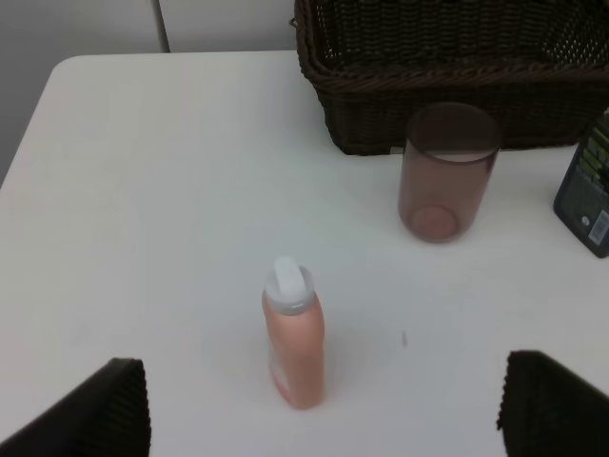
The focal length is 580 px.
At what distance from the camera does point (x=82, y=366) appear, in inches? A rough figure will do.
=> 16 inches.
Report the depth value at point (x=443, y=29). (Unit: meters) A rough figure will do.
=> 0.61 meters.
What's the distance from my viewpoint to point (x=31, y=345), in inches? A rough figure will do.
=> 16 inches.
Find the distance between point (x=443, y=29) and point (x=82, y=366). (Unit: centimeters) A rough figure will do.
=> 47 centimeters.
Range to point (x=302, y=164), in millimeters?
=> 537 millimeters.
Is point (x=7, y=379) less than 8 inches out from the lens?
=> No.
